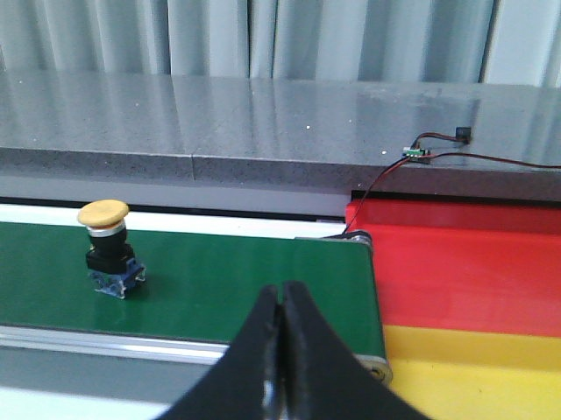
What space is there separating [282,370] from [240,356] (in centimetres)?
1.5

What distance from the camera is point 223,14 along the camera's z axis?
3.516 feet

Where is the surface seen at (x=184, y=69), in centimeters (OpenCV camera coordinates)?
(-25.0, -35.0, 116.4)

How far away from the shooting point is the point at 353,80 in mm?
1104

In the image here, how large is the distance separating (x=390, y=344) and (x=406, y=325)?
2.3 cm

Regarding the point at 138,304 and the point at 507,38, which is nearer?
the point at 138,304

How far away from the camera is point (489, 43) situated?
1.045m

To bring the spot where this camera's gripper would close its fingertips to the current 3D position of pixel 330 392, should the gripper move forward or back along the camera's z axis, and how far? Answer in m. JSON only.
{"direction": "back", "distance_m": 0.051}

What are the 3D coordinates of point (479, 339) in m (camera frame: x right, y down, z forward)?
(0.173, 0.121, 0.375)

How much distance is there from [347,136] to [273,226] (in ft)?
0.620

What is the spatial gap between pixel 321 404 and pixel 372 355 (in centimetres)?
25.9

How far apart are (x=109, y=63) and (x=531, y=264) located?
1.086m

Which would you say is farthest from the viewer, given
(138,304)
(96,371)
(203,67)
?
(203,67)

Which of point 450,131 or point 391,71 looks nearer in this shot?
point 450,131

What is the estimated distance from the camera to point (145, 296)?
14.19 inches

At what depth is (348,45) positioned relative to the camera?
1.081 m

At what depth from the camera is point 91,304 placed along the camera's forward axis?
35.1cm

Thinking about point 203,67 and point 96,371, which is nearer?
point 96,371

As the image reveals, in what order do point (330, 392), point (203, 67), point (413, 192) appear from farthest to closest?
point (203, 67), point (413, 192), point (330, 392)

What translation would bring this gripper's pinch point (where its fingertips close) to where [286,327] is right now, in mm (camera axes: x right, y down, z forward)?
(-1, -6, -28)

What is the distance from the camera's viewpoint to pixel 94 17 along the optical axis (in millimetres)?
1136

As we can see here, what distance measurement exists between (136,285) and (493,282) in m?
0.380

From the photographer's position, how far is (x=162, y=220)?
61.8 centimetres

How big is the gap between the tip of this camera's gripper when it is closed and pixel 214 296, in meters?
0.255

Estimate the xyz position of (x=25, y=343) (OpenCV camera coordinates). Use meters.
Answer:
(-0.193, 0.110, 0.333)

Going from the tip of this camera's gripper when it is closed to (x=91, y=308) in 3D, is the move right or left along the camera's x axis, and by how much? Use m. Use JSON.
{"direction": "left", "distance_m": 0.151}

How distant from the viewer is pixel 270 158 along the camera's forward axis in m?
0.581
